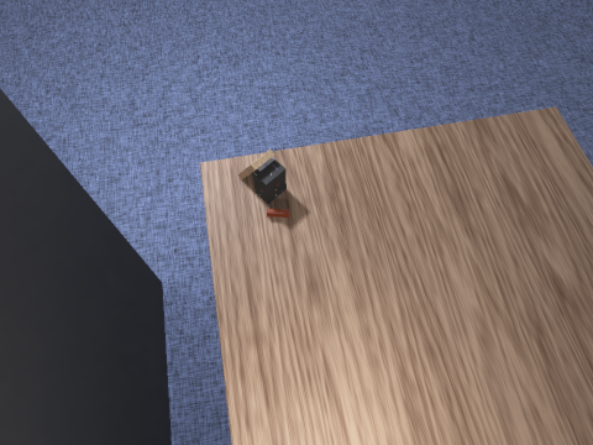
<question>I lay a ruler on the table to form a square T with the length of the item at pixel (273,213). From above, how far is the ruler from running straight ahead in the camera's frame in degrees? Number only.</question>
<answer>2</answer>
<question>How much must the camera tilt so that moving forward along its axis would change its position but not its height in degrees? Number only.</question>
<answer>63</answer>
